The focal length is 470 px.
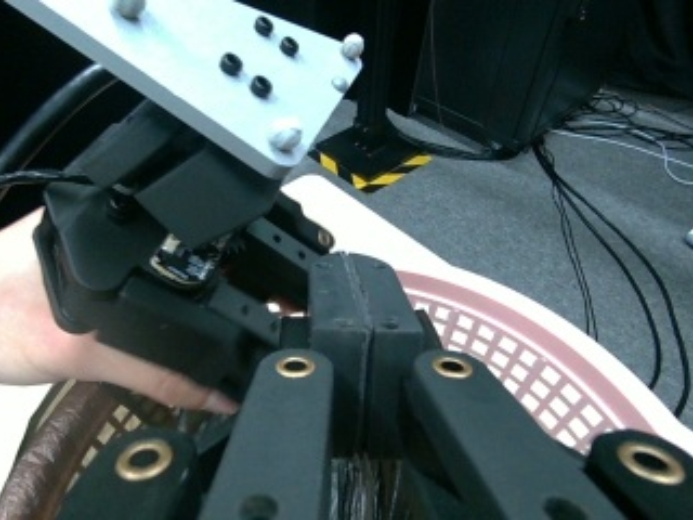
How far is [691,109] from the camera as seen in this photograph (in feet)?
6.710

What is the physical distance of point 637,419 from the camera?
0.204 metres

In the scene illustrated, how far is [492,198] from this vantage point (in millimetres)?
1680

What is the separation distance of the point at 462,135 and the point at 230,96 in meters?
1.923

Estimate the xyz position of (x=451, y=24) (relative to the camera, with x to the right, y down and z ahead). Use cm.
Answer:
(36.5, -82.5, 168.0)

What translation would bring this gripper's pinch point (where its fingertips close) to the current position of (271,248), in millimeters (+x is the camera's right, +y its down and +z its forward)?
(-25, -10, 46)

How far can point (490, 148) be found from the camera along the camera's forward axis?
185.2 cm

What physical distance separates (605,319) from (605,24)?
108.8 cm

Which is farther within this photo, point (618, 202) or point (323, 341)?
point (618, 202)

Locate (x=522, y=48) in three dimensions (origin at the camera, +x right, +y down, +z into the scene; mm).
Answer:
(570, -687, 1574)

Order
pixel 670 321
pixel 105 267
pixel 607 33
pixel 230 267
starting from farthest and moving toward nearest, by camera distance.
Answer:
pixel 607 33 → pixel 670 321 → pixel 230 267 → pixel 105 267

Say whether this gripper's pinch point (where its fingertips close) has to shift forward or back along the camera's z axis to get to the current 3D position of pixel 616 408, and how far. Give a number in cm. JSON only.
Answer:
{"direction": "forward", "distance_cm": 9.9}

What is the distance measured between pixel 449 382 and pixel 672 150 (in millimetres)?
2219

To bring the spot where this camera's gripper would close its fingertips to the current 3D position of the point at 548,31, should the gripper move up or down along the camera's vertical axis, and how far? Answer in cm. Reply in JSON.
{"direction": "up", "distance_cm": 71.0}

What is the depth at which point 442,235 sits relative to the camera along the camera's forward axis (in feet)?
5.082

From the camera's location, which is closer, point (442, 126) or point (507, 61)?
point (507, 61)

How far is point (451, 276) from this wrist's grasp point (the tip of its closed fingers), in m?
0.152

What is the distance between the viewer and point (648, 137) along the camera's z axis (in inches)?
76.20

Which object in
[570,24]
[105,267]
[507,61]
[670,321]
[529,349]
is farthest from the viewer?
[507,61]

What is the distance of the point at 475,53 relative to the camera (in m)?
1.688

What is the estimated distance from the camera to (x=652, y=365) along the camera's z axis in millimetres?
1255

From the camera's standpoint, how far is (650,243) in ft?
5.062

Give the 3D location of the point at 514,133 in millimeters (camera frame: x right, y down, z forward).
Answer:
(605, -460, 1761)

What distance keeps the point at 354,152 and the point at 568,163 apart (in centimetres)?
79.6

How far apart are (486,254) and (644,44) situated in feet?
3.957

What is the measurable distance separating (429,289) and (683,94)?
2.239 m

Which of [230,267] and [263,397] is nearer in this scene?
[263,397]
